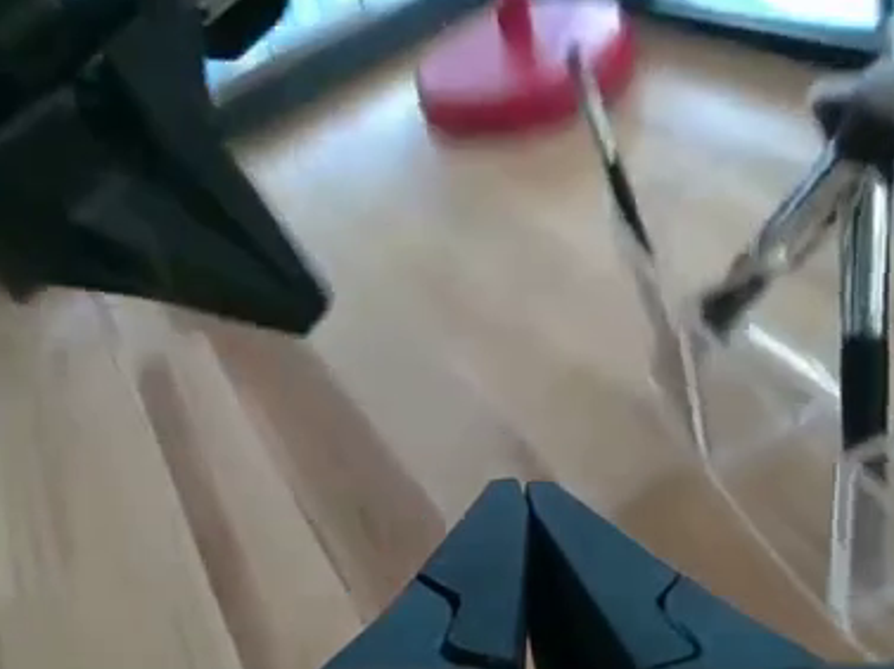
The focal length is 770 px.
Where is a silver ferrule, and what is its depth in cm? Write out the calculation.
Position in the image: (869, 221)
Endpoints: (860, 334), (868, 171)
Size in the image = √((868 - 860)² + (334 - 171)²) = 163 px
Physical size ≈ 4.4 cm
Depth = focal length · physical size / size in the image = 770 · 4.4 / 163 = 20.8 cm
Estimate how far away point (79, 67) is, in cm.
17.4
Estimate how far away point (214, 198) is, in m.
0.180
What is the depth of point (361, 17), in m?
0.655
